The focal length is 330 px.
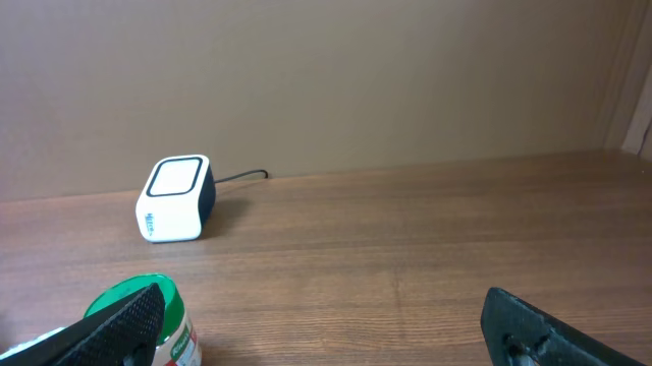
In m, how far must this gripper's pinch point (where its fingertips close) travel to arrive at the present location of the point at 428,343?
0.24

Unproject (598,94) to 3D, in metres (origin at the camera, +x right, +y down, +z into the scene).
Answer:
(0.481, -0.153, 0.571)

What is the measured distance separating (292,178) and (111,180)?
36.3 cm

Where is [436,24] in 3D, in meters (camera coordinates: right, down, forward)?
(0.181, -0.250, 0.522)

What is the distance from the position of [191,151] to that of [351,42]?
354mm

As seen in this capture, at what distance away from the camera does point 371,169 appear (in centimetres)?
63.9

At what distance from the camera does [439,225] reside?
0.45m

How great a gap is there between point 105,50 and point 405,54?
496 mm

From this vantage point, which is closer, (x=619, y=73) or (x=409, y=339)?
(x=409, y=339)

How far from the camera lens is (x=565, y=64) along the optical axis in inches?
21.60

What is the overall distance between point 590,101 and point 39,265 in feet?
2.99

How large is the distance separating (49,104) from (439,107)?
0.69m

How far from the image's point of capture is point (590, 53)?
54.1 cm

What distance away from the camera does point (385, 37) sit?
531 millimetres

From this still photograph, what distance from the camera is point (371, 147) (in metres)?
0.62

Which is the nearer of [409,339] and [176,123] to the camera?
[409,339]

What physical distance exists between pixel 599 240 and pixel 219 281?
452 mm

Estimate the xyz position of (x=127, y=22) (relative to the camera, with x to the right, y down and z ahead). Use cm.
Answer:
(-31.0, -25.3, 52.1)

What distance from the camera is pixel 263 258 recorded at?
0.42m

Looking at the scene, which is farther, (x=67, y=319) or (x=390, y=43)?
(x=390, y=43)

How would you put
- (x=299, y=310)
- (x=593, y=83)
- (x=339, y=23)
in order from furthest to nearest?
(x=593, y=83) > (x=339, y=23) > (x=299, y=310)

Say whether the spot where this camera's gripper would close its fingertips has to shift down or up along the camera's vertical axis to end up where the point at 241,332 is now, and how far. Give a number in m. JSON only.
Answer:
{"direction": "down", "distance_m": 0.111}

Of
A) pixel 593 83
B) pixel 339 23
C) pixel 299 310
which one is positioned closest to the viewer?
pixel 299 310

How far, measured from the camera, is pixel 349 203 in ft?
1.73

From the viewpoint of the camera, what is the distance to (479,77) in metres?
0.56

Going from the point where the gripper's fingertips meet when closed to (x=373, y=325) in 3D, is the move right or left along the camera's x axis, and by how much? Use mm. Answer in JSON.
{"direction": "right", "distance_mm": 48}

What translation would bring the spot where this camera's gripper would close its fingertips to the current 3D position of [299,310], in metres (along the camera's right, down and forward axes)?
(-0.024, 0.096, 0.241)
